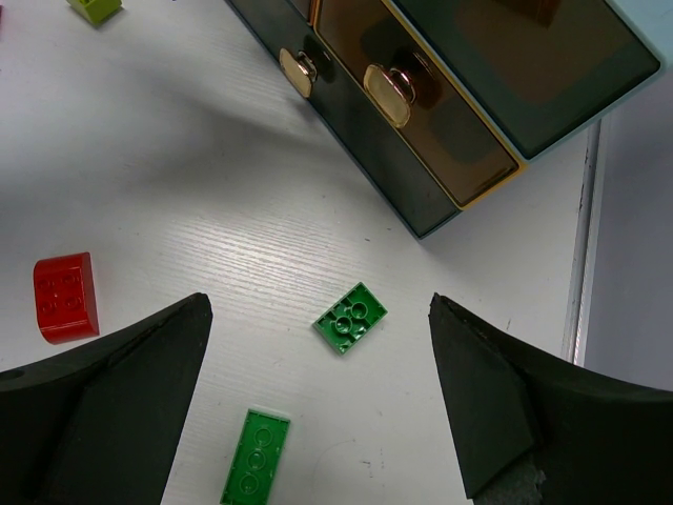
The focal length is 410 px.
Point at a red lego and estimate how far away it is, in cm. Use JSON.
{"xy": [61, 279], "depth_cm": 28.4}
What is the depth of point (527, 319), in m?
0.36
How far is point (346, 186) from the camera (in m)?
0.35
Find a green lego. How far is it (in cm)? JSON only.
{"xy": [359, 310], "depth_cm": 31.8}
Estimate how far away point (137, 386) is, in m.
0.10
